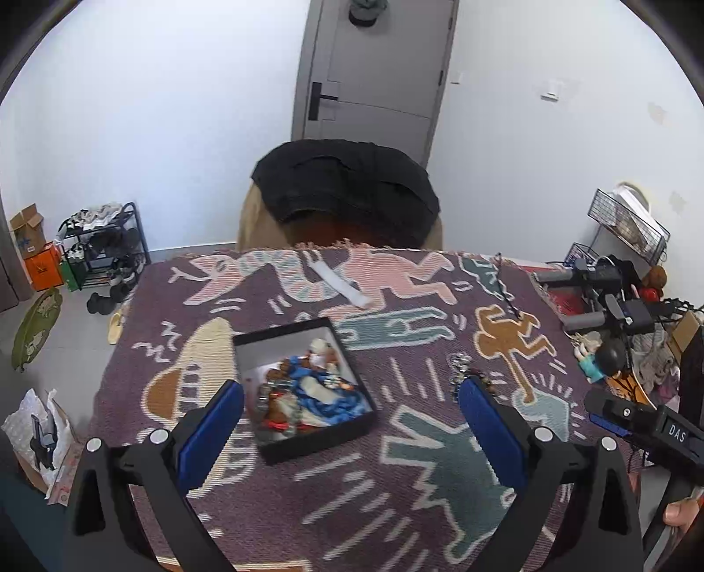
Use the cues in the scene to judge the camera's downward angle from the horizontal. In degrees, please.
38
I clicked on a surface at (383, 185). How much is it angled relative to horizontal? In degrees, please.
54
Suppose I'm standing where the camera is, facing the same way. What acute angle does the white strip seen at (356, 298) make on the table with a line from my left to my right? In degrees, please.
47
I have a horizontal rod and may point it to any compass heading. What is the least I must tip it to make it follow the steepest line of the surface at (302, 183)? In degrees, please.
34
